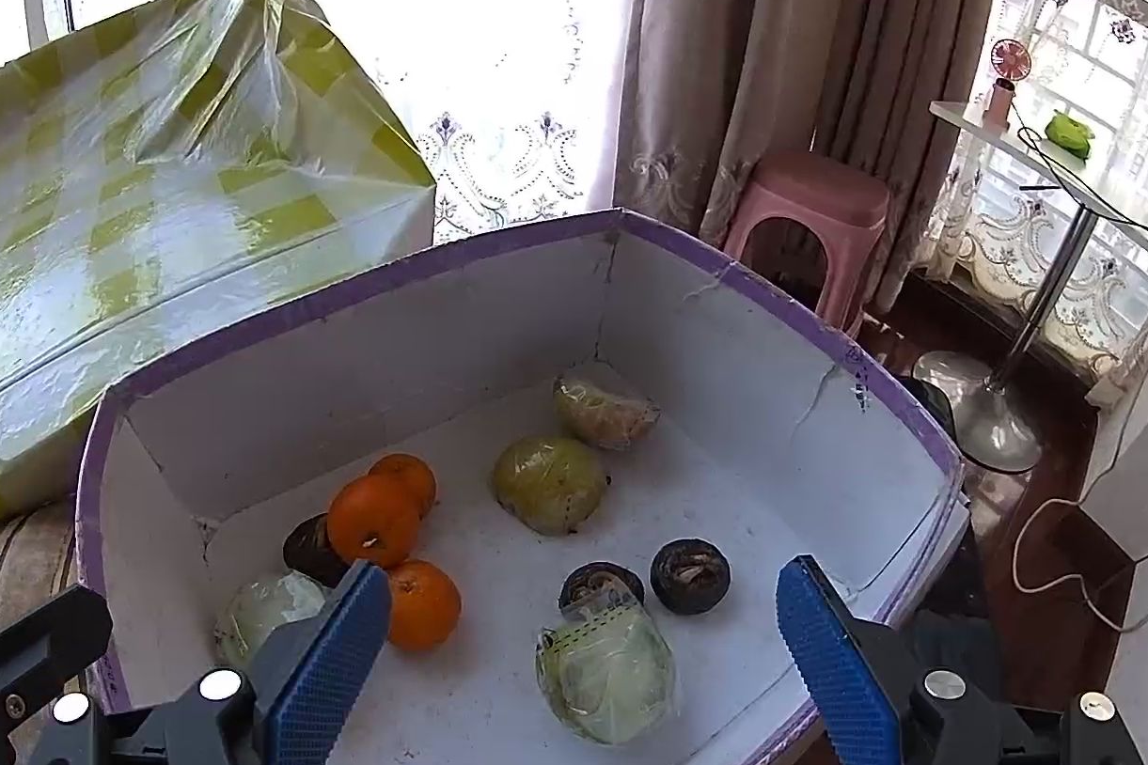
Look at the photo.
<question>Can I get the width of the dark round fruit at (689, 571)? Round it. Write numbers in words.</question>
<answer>four centimetres</answer>
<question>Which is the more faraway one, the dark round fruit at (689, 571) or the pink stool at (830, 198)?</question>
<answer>the pink stool</answer>
